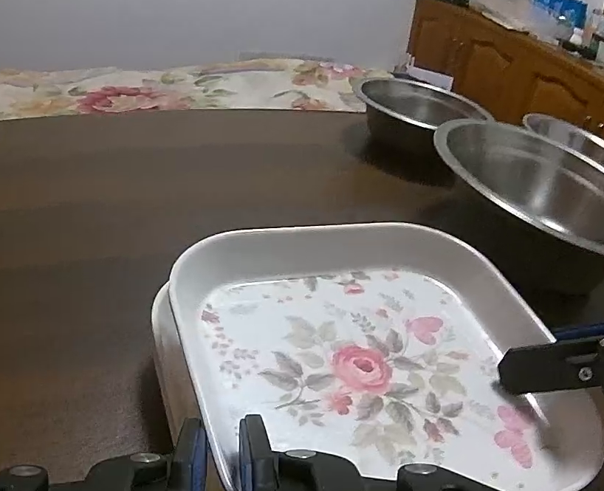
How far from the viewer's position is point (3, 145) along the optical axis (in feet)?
1.240

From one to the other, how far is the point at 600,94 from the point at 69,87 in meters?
1.502

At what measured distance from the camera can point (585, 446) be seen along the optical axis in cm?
18.3

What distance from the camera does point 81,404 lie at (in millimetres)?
204

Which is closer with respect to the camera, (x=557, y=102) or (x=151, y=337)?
(x=151, y=337)

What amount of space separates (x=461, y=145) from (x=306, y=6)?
2.056 metres

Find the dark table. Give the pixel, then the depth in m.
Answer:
(18, 249), 0.276 m

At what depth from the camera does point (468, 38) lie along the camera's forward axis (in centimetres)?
202.6

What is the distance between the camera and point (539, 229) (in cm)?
28.3

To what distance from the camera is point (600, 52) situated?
1686 millimetres

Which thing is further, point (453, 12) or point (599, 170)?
point (453, 12)

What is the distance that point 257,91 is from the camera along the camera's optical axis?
53.79 inches

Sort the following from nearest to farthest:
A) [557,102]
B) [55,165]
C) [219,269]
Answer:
[219,269]
[55,165]
[557,102]

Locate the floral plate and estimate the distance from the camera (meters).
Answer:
(361, 375), 0.204 meters

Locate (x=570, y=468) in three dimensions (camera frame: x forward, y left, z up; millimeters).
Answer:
(183, -108, -83)

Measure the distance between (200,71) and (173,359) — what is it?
1395mm

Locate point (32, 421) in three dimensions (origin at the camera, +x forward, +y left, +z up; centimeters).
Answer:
(19.1, 10.6, -6.9)

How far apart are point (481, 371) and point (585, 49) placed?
191.7 centimetres

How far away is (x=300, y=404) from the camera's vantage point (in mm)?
185
